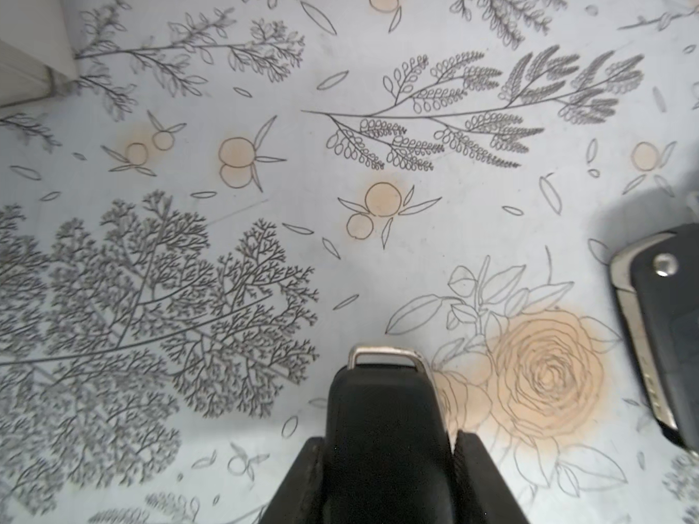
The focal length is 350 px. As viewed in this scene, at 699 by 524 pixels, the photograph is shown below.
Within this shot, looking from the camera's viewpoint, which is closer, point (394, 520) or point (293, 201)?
point (394, 520)

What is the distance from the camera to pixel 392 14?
10.9cm

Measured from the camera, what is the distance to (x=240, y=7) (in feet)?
0.36

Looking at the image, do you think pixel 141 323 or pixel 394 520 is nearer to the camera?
pixel 394 520

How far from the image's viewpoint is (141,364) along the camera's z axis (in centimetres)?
11.8

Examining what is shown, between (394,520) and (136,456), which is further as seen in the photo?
(136,456)

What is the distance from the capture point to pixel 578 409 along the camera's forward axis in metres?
0.11

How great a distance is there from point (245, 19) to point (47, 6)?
2.10 inches

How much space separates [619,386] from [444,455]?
3.04 inches

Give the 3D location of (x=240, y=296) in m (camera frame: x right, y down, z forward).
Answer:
(-0.034, 0.010, 0.116)

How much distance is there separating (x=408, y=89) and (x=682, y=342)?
109mm

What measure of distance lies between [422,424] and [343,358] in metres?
0.04

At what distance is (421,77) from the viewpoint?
109 mm

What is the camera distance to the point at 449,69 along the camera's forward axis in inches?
4.27

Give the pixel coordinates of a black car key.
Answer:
(384,396)

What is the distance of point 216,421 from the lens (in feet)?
0.39

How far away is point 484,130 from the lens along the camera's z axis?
10.9 cm

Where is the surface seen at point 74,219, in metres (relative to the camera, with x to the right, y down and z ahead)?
(-0.084, -0.012, 0.117)
